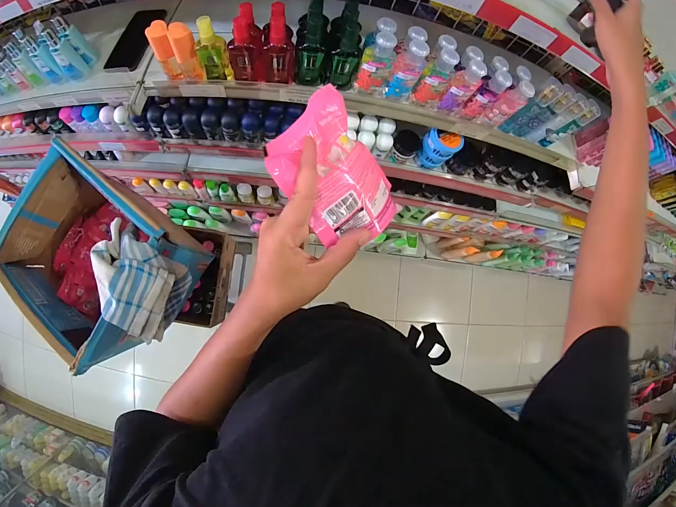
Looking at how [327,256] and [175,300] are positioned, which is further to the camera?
[175,300]

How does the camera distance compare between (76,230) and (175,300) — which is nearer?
(175,300)

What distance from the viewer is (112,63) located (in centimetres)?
43.4

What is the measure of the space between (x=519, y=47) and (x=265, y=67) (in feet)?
2.035

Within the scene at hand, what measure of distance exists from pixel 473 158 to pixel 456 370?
127.2cm

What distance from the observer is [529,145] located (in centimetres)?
54.4

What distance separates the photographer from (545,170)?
64.0 cm

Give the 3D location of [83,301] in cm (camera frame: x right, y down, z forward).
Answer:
(-49.5, 9.2, 49.4)

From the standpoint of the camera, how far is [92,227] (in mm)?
543

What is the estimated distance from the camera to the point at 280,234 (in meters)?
0.250

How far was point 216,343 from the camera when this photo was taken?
31.8 cm

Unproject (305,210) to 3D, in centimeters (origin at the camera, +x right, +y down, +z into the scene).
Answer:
(-2.5, -3.4, 25.2)

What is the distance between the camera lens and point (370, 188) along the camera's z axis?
27.8 centimetres

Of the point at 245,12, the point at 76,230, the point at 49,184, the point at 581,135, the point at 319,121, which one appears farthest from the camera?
the point at 581,135

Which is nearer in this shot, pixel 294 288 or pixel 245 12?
pixel 294 288

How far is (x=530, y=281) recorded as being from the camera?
1711 mm

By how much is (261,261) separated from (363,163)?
0.399 ft

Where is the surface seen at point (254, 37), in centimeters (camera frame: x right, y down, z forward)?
(-11.5, -30.9, 38.4)

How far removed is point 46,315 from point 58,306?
0.070 metres

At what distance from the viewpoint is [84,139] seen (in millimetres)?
599

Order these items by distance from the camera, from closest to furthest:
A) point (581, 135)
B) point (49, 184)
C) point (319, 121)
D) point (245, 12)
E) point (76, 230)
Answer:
1. point (319, 121)
2. point (245, 12)
3. point (49, 184)
4. point (76, 230)
5. point (581, 135)

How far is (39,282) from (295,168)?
0.582 metres

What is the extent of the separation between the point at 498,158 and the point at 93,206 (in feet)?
2.895
